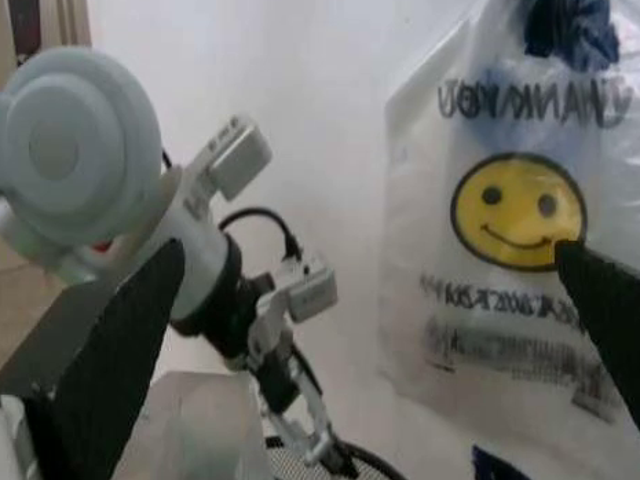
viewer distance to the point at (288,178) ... 60.8 centimeters
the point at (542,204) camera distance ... 40.6 centimeters
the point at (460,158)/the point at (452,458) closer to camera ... the point at (460,158)
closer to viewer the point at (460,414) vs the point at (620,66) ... the point at (620,66)
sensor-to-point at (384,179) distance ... 52.0 centimeters
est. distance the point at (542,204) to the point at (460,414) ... 20.2 centimeters
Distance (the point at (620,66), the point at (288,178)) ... 38.3 centimeters
